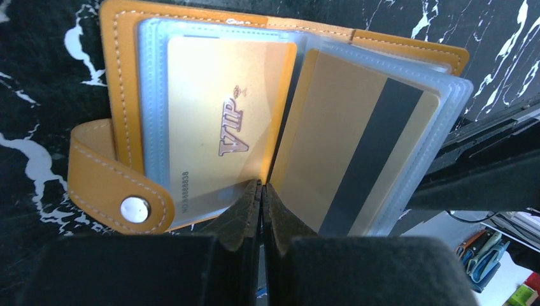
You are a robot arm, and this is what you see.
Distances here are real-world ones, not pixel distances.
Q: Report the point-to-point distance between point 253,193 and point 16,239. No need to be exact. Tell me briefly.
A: The estimated distance from point 16,239 to point 253,193 is 0.09 metres.
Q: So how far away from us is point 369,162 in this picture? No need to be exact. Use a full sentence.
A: The estimated depth of point 369,162 from the camera is 0.11 metres.
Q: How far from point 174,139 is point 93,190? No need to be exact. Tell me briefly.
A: distance from point 93,190 to point 174,139 is roughly 0.03 metres
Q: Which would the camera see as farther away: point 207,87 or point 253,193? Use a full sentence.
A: Of the pair point 207,87 and point 253,193, the one farther out is point 253,193.
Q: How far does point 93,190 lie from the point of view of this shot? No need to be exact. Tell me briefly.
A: The camera's distance to point 93,190 comes out to 0.09 metres.
